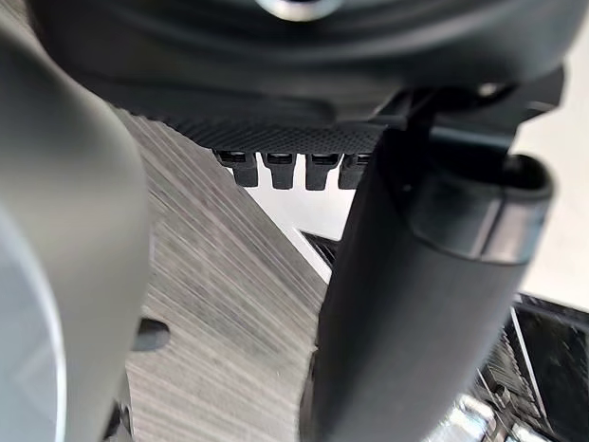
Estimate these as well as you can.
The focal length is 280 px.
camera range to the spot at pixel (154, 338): 23.7 in
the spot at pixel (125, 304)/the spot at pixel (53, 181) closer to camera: the spot at pixel (53, 181)
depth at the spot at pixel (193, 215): 24.3 in
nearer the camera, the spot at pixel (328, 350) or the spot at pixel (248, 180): the spot at pixel (328, 350)
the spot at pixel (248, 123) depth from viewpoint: 2.9 in
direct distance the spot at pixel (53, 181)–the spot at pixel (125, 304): 2.0 in
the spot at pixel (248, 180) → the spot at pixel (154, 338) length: 23.6 in
